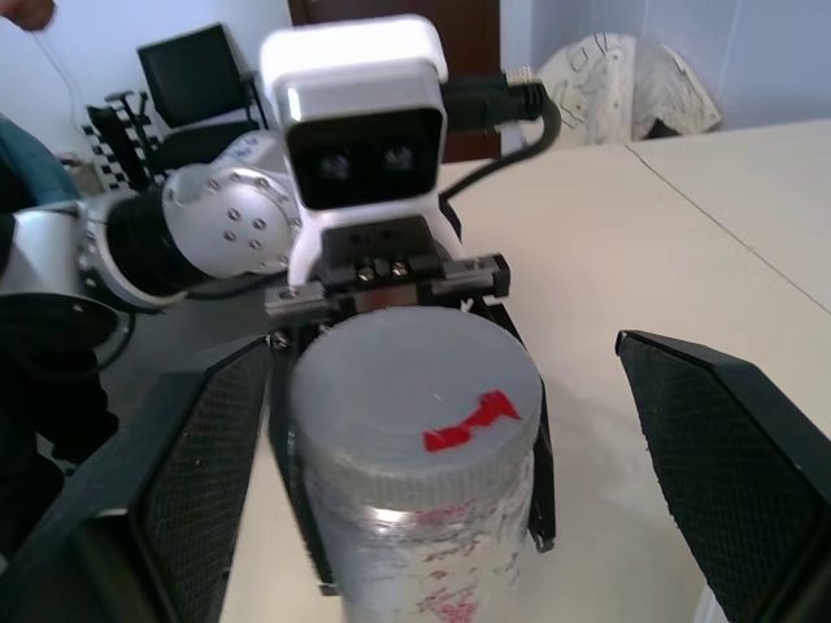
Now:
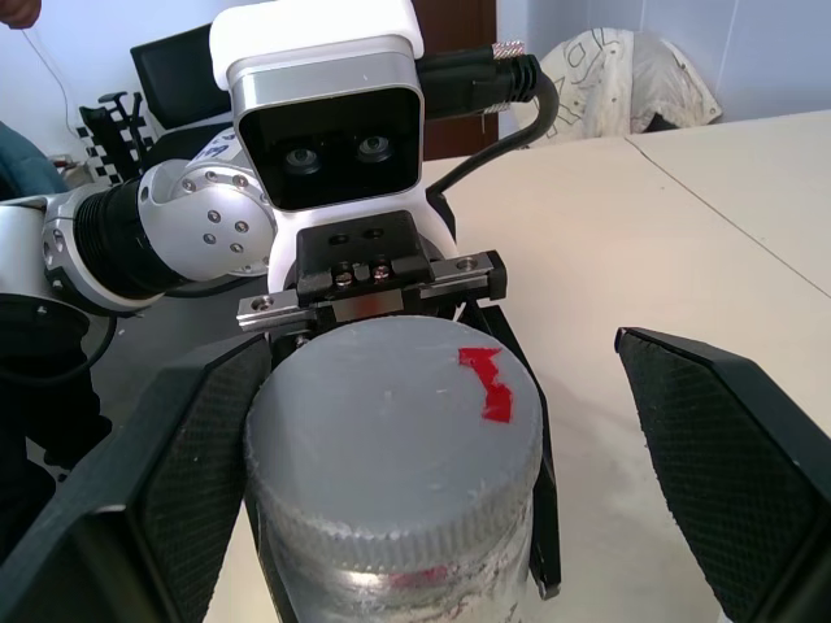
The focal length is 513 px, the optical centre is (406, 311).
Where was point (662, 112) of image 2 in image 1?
[663, 117]
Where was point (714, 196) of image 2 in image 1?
[711, 204]
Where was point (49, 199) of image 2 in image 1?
[81, 204]
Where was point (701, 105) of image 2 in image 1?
[701, 111]
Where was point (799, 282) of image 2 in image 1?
[789, 288]
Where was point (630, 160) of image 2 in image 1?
[630, 167]
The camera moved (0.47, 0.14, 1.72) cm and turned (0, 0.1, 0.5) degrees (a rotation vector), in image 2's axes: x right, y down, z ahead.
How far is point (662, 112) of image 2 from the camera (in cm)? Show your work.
Match in image 1: (663, 117)
Lens distortion: small
Without the rotation = (663, 117) rotated by (0, -0.1, -0.5) degrees = (660, 115)
Parallax in y = 115 - 112 = 3 px, too small to triangulate
Estimated depth ≈ 104.1 cm
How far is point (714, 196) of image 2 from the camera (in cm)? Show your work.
Match in image 1: (711, 204)
Lens distortion: small
Without the rotation = (711, 204) rotated by (0, -0.1, -0.5) degrees = (709, 201)
Parallax in x = 709 - 714 = -5 px, too small to triangulate
Estimated depth ≈ 47.8 cm
